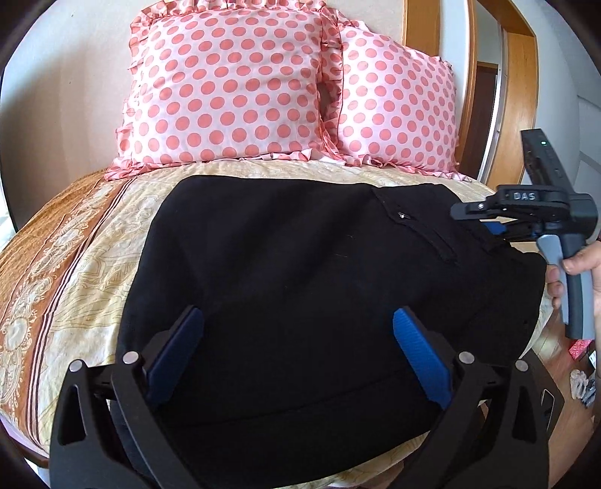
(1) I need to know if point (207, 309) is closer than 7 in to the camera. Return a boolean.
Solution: true
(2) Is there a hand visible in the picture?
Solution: Yes, a hand is visible at the right edge, holding a gripper device.
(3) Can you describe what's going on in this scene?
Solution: A black piece of fabric is spread out on a bed covered with a cream and orange-brown patterned sheet, with two polka-dot pillows behind it. Gripper jaws with blue pads reach in from the bottom, and a hand on the right holds another black and grey gripper device near the fabric. An opening with a wooden frame and part of the floor can be seen on the right.
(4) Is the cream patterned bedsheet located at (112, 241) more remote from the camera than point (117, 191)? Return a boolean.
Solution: false
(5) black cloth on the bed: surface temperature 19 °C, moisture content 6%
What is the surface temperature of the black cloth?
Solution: 19 °C
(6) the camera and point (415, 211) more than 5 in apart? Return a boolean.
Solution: true
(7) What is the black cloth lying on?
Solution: The black cloth is lying on a bed with a cream patterned sheet.
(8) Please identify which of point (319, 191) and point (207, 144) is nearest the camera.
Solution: point (319, 191)
